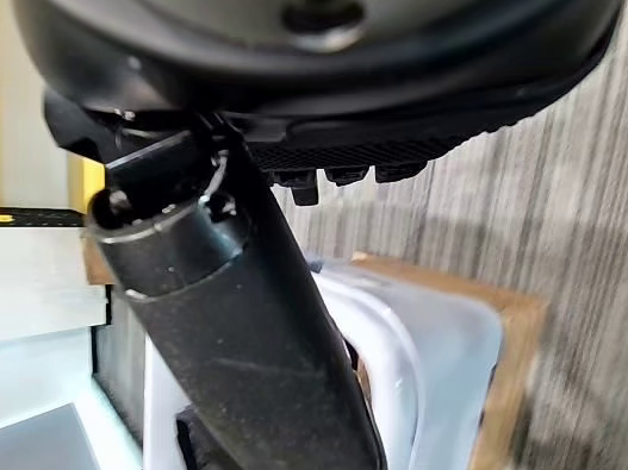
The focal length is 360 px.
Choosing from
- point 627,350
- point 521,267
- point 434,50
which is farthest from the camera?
point 521,267

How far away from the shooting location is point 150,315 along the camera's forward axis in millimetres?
68

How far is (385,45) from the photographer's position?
0.053m

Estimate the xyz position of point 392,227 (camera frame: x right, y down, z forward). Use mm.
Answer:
(169, -14, 788)

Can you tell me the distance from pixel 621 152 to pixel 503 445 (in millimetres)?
492

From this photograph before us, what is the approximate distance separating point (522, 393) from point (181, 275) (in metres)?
0.717

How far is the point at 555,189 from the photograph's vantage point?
580 millimetres

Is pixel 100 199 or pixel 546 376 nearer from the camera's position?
pixel 100 199

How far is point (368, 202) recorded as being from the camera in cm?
83.2

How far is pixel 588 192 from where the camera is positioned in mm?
552

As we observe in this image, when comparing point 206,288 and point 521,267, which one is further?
point 521,267

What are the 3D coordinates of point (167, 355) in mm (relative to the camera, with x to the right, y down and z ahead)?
(-31, 25, 73)

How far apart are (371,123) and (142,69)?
1.52 inches

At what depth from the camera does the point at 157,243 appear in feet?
0.200

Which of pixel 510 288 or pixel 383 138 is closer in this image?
pixel 383 138

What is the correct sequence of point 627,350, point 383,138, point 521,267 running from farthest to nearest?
point 521,267 → point 627,350 → point 383,138

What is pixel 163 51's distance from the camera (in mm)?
51

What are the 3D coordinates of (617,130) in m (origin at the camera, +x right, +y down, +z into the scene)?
(0.425, -0.146, 0.528)

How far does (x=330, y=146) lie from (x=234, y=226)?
0.095ft

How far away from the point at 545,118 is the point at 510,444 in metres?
0.554

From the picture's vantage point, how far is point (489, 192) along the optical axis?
64.7 centimetres

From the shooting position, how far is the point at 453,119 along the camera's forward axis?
0.230ft
